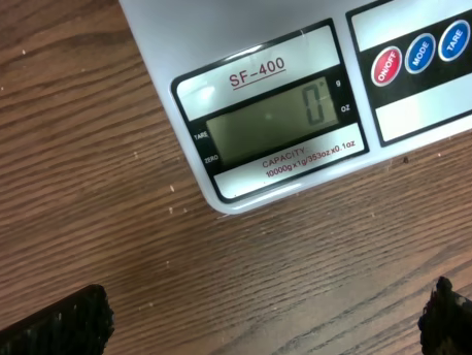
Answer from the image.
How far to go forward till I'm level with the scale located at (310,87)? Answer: Around 6.9 centimeters
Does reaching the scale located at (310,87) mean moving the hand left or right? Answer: Right
